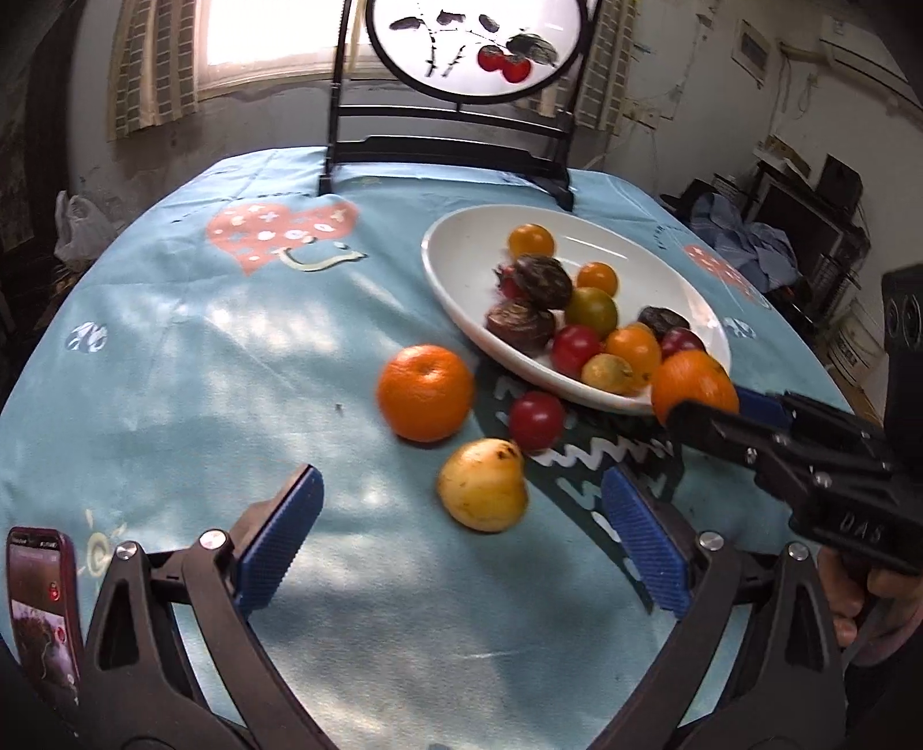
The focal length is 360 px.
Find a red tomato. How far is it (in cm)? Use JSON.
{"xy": [535, 420], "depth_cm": 16.9}
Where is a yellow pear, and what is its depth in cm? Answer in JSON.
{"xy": [483, 483], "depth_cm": 13.0}
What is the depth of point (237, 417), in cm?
15.6
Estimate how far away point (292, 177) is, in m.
0.41
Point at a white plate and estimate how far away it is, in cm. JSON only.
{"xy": [462, 243], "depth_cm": 28.5}
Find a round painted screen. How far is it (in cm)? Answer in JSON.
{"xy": [462, 116], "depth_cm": 40.8}
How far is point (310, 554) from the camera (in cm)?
12.1
